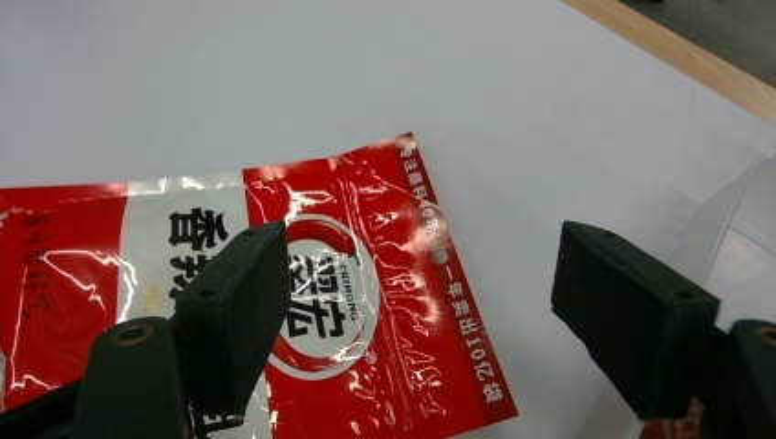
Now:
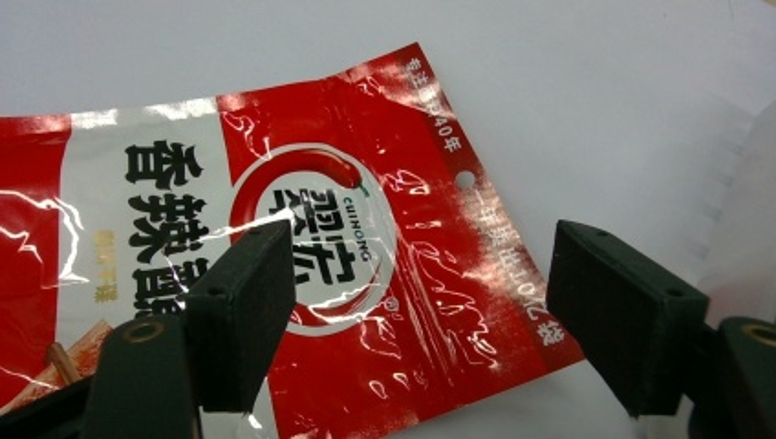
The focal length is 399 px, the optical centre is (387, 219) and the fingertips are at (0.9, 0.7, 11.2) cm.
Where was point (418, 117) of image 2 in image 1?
[406, 199]
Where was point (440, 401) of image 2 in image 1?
out of view
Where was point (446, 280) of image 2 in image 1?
[416, 340]
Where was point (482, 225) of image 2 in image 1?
[448, 297]
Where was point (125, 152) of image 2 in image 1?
[169, 218]
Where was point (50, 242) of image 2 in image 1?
[111, 293]
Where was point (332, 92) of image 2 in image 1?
[337, 170]
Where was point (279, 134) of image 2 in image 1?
[291, 206]
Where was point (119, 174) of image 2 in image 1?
[164, 237]
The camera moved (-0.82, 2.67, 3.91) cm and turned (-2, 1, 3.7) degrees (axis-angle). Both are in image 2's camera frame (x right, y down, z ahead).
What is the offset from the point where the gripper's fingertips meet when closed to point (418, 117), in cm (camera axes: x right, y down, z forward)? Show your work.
Match in image 1: (406, 199)
Lens distortion: small
Corrected for the turn = (406, 199) rotated by (2, -1, -3.7) degrees = (397, 184)
Disparity in y = 184 - 117 = 67 px
Pixels from centre = 184 - 219 = -35 px
Depth = (focal length * move down - pixels from centre * move ahead) / disparity = (399 * 2.67 - (-35) * 3.91) / 67 = (1065.33 - (-136.85)) / 67 = 1202.18 / 67 = 17.9 cm
Right of the camera = (x - centre x) * depth / focal length = (418 - 387) * 17.9 / 399 = 1.4 cm
Down from the camera = (y - centre y) * depth / focal length = (117 - 219) * 17.9 / 399 = -4.6 cm
From the fingertips = (right, down, depth) - fingertips = (1.4, -4.6, 17.9) - (0.9, 0.7, 11.2) = (0.5, -5.3, 6.7) cm
If I closed now, would that point be between the fingertips? no
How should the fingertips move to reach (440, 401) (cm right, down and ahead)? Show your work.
Match in image 1: out of view, so can't triangulate
Depth by eye ~ 13.0 cm
Right of the camera = (x - centre x) * depth / focal length = (440 - 387) * 13.0 / 399 = 1.7 cm
Down from the camera = (y - centre y) * depth / focal length = (401 - 219) * 13.0 / 399 = 5.9 cm
From the fingertips = (right, down, depth) - fingertips = (1.7, 5.9, 13.0) - (0.9, 0.7, 11.2) = (0.8, 5.2, 1.8) cm
If I closed now, would that point be between the fingertips? no
